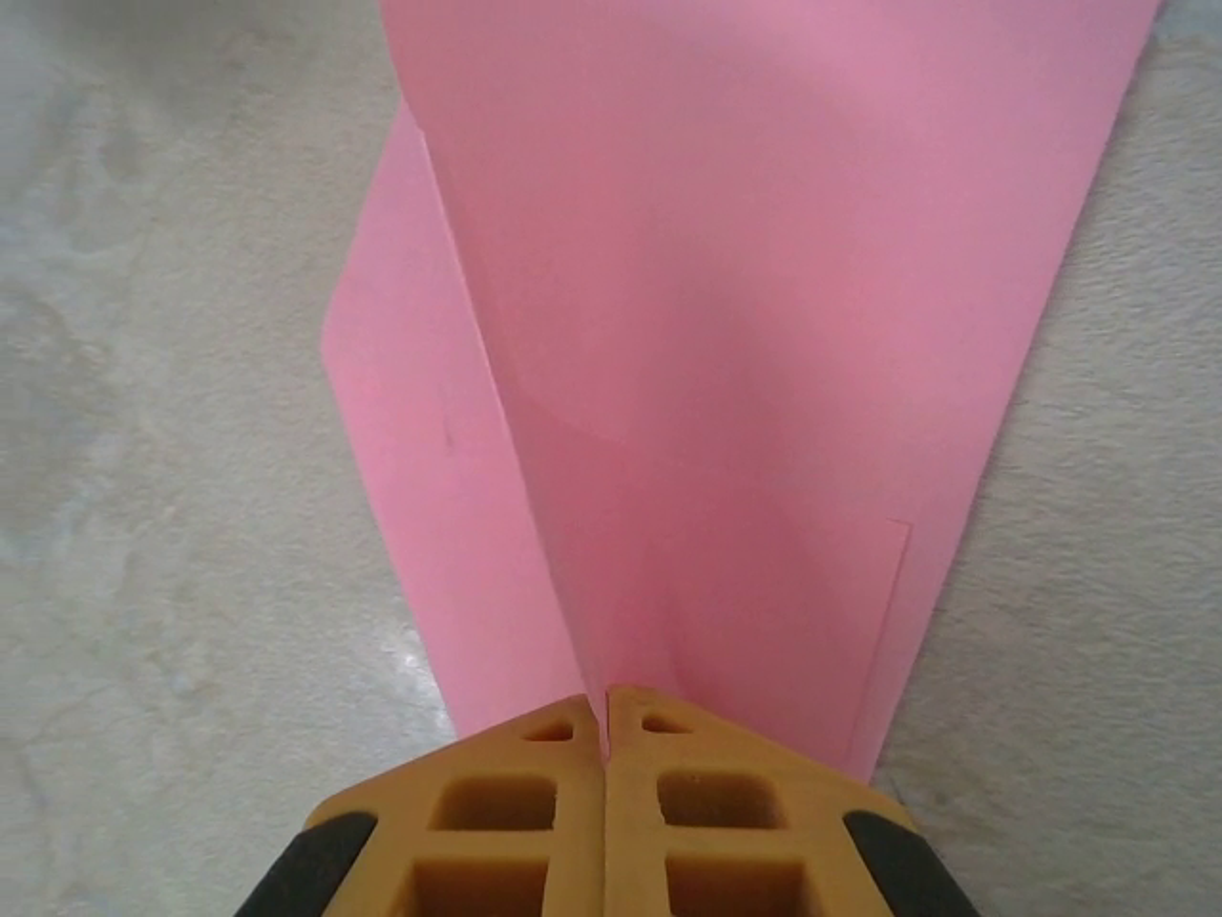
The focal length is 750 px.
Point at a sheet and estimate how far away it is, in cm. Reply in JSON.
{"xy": [764, 344], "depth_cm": 9.5}
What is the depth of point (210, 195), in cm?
13.1
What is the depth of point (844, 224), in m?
0.092
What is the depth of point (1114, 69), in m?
0.084
